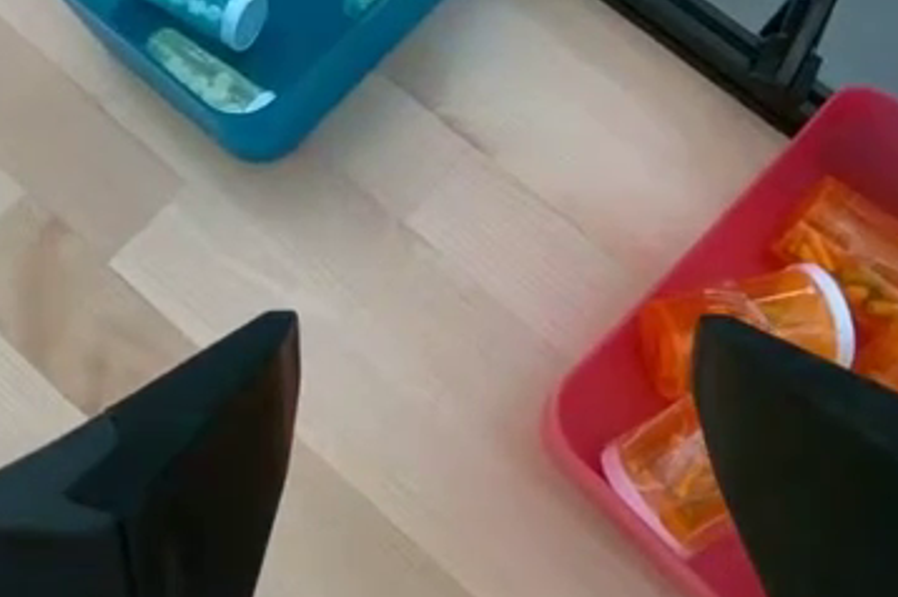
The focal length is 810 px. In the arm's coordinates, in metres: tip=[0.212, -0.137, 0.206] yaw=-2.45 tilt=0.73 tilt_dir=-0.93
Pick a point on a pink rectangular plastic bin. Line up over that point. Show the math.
Pink rectangular plastic bin: at (603, 430)
Spot straight below the gripper: (421, 475)
Gap right in the image: about 0.071 m
Gap up in the image: about 0.017 m
Image right, in the arm's axes = (cos(yaw), sin(yaw)) = (cos(-2.45), sin(-2.45)) = (-0.770, -0.638)
Image up, in the arm's axes = (-sin(yaw), cos(yaw)) = (0.638, -0.770)
Move = gap right * image right + gap up * image up = 0.071 * (-0.770, -0.638) + 0.017 * (0.638, -0.770) = (-0.044, -0.058) m
Target = tip + move = (0.212, -0.137) + (-0.044, -0.058) = (0.168, -0.195) m
Length of the move = sqrt((-0.044)^2 + (-0.058)^2) = 0.073 m
Already lined up (within 0.02 m)? 0.073 >= 0.02, so no
